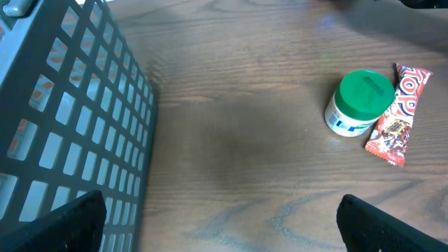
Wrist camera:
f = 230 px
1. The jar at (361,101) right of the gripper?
Yes
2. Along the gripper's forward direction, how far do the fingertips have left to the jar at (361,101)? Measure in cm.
20.1
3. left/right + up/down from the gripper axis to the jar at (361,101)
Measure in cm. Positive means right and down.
(17.2, 2.5)
